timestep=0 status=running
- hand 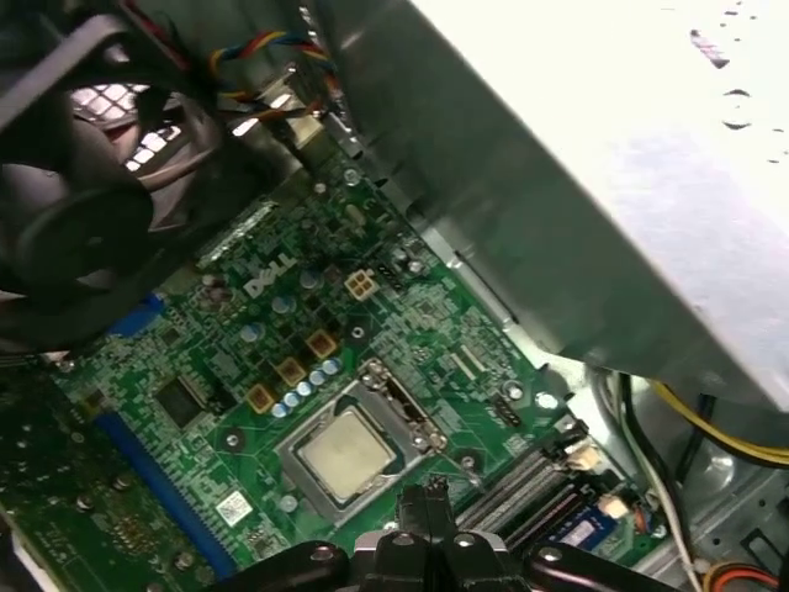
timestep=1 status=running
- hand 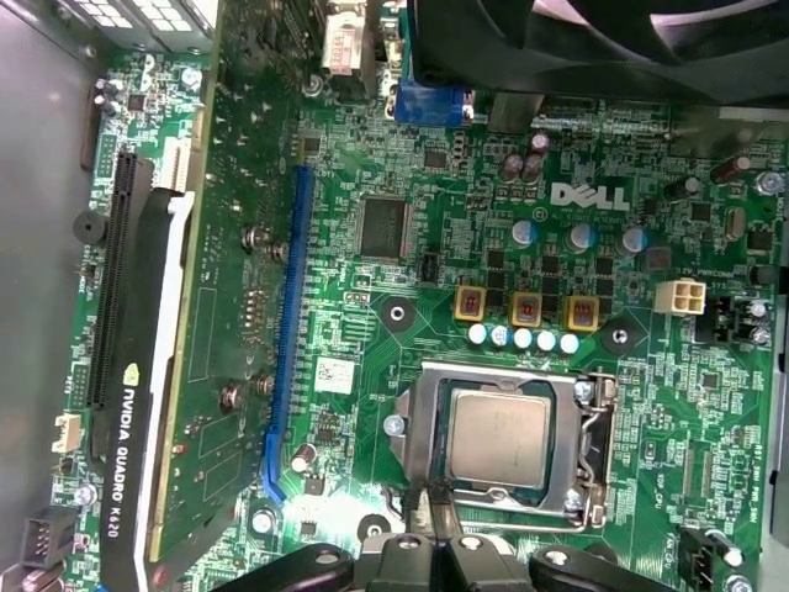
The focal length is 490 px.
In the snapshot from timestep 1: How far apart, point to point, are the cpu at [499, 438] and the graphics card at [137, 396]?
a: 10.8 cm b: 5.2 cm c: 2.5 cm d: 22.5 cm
a
